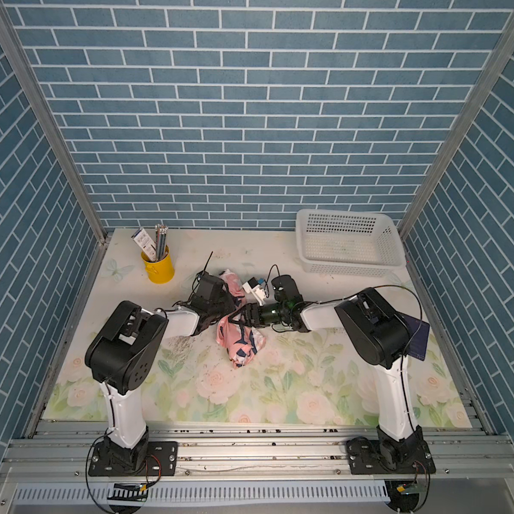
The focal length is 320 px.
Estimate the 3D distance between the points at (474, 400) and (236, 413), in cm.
67.9
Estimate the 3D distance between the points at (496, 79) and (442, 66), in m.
0.14
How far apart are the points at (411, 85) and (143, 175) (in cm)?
84.1
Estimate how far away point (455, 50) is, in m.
0.79
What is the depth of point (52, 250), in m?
0.95
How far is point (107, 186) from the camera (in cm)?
109.7
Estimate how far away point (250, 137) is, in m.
0.96
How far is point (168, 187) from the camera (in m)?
1.10
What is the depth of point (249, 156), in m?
1.01
